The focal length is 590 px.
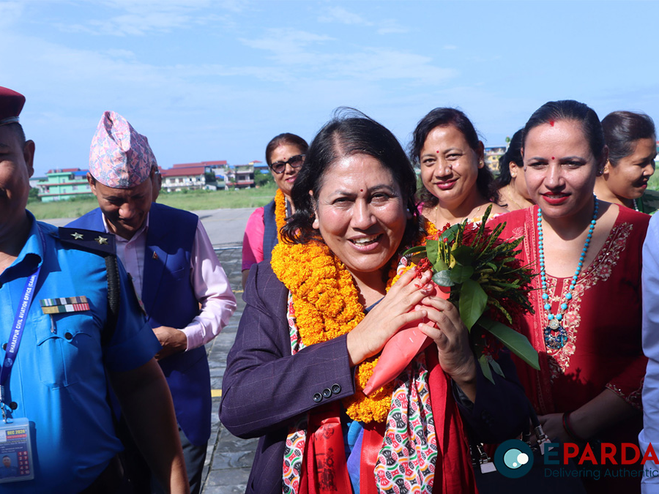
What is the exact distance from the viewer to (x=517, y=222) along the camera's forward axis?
315cm

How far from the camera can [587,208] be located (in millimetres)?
3023

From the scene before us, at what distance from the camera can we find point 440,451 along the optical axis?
2.06 m

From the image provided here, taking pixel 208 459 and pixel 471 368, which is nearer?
pixel 471 368

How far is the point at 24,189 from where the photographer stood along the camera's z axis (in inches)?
80.7

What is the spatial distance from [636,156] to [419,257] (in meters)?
3.04

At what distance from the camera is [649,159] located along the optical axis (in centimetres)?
449

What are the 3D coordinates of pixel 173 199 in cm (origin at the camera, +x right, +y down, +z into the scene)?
(-1465, -446, 5504)

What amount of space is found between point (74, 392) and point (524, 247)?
2.20 meters

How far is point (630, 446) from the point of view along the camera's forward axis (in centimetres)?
268

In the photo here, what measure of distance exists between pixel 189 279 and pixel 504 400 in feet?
6.82

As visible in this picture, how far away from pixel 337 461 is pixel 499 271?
34.9 inches

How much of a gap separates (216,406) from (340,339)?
3.75m

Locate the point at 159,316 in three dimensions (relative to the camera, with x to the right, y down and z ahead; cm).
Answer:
(-98, 40, 339)

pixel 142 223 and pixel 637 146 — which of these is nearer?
pixel 142 223

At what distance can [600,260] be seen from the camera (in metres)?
2.82

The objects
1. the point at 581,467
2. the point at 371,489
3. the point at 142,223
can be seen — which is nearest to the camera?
the point at 371,489

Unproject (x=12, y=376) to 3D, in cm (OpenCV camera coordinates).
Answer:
(-102, 41, 186)

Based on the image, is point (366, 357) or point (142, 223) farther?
point (142, 223)

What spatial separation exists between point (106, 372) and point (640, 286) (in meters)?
2.32

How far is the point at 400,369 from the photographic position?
199 cm

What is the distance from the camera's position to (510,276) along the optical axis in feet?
7.38

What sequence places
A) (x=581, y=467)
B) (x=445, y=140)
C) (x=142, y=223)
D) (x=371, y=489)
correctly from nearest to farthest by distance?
(x=371, y=489) → (x=581, y=467) → (x=142, y=223) → (x=445, y=140)
